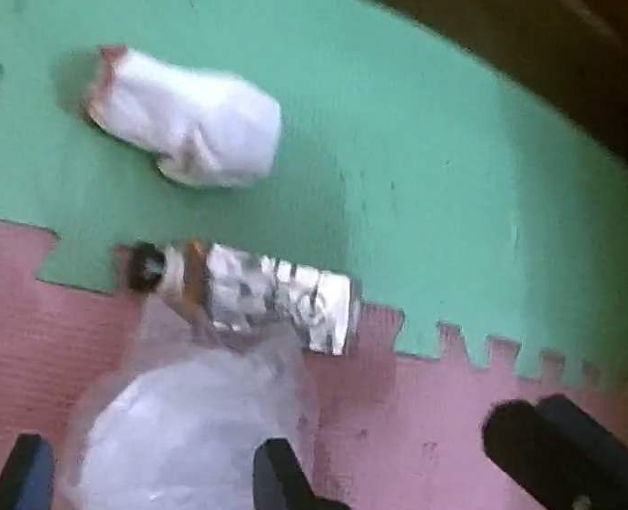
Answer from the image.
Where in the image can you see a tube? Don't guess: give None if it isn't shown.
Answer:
<255, 297>
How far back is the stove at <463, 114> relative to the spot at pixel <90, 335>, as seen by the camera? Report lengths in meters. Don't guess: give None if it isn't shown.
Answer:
None
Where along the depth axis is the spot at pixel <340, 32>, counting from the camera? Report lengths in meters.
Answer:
Around 0.299 meters.
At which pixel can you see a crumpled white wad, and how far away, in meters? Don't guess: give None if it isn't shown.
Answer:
<187, 129>, 0.199 meters
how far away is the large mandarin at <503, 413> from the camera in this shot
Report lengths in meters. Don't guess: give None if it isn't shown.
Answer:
None
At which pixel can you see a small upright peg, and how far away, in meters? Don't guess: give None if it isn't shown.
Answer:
None
